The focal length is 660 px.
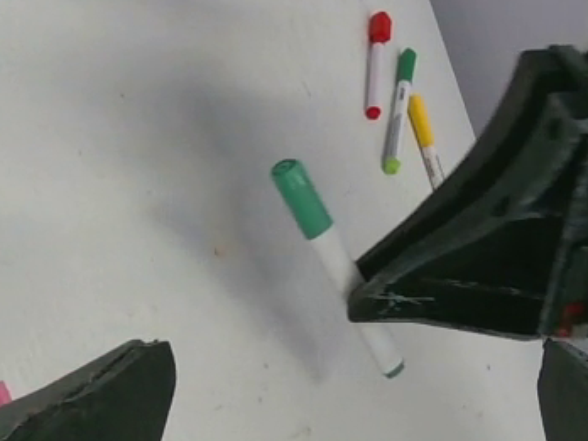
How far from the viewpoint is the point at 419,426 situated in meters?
0.393

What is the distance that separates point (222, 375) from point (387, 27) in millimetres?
330

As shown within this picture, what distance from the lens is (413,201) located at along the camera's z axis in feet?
1.579

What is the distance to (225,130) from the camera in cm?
33.4

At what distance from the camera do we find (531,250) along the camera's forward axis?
24.6cm

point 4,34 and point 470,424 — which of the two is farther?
point 470,424

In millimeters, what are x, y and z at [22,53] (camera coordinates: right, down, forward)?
(-97, -60, 253)

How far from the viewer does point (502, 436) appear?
0.484 meters

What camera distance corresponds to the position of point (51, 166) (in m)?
0.247

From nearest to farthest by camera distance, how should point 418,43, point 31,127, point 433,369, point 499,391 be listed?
point 31,127 < point 433,369 < point 499,391 < point 418,43

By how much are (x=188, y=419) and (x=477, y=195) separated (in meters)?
0.143

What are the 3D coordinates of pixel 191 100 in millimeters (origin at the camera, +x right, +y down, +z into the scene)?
(-47, -55, 321)

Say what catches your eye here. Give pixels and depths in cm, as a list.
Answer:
- green cap (303,198): 24.6 cm

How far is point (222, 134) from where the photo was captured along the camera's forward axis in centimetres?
33.1

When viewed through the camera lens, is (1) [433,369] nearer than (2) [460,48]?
Yes

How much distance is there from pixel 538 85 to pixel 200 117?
0.513 feet

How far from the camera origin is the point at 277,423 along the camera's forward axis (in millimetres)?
295

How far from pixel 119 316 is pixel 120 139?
7.4 centimetres
